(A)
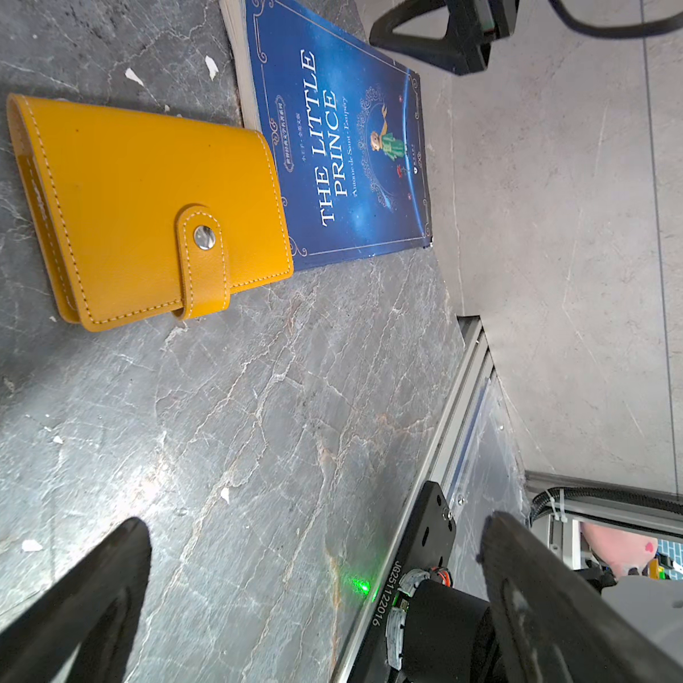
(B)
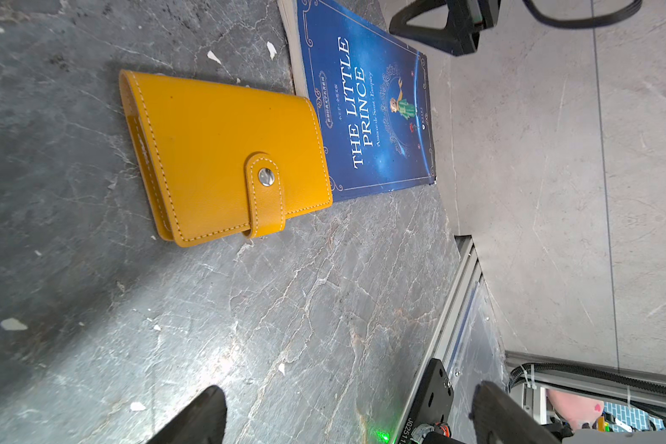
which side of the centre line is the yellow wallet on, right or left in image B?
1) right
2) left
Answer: 2)
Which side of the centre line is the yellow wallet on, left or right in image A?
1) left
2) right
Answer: 1)
